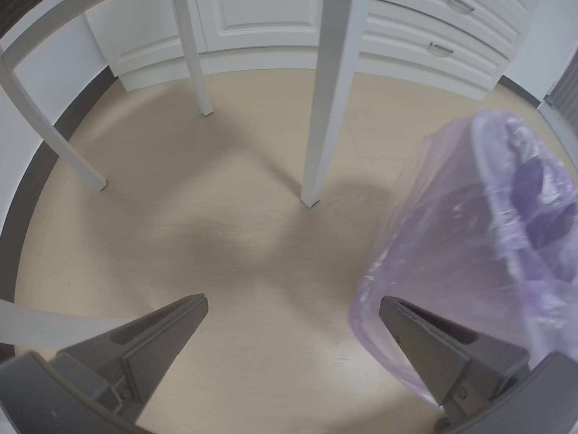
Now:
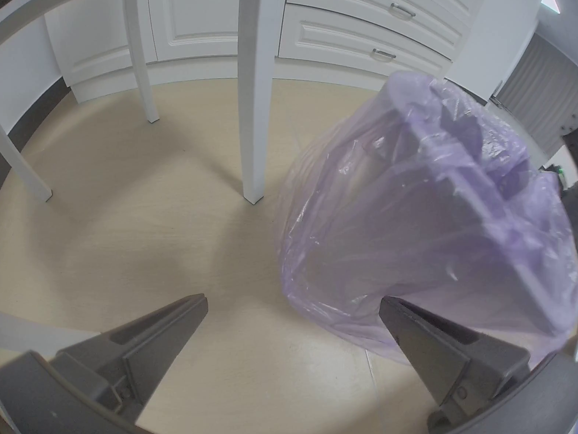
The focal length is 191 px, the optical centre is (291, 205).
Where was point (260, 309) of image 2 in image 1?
[310, 307]
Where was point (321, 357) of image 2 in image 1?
[357, 355]
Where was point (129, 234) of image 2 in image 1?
[190, 228]
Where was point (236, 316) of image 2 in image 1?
[288, 312]
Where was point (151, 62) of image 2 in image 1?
[202, 52]
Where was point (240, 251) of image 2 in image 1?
[295, 252]
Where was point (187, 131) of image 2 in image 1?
[242, 127]
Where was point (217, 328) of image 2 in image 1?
[270, 321]
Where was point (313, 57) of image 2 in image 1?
[367, 49]
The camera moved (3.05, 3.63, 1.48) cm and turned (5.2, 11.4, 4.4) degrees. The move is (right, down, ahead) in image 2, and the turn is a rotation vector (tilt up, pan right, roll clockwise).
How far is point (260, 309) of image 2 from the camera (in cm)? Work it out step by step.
In image 1: (310, 307)
Lens distortion: too large to triangulate
Depth by eye ≈ 23.2 cm
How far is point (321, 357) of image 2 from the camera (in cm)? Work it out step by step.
In image 1: (357, 355)
Lens distortion: too large to triangulate
Depth by eye ≈ 20.7 cm
